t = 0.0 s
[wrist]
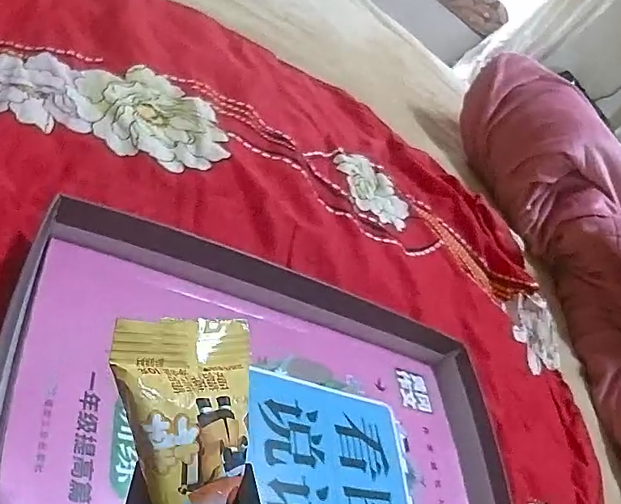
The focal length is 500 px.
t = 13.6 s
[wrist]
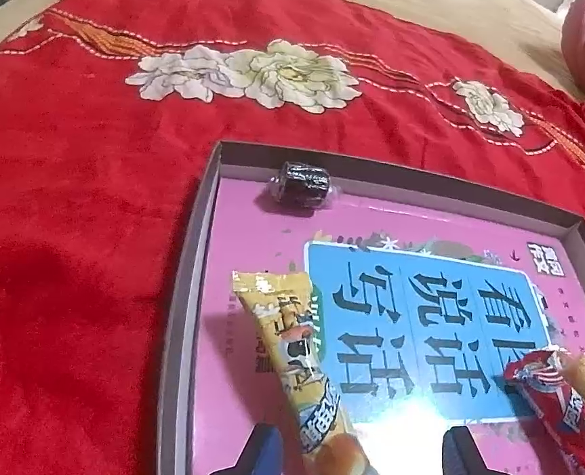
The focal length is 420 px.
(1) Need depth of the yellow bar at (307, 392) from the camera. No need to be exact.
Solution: 16 cm
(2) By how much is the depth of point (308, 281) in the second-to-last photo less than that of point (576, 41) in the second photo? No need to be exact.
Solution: 31 cm
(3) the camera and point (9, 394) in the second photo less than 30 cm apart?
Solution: yes
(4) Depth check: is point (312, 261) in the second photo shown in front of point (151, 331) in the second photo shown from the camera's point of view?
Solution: no
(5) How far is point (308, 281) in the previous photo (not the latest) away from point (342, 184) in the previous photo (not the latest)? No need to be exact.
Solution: 17 cm
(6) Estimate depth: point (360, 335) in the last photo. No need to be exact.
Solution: 22 cm
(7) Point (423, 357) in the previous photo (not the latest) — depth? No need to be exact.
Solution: 36 cm
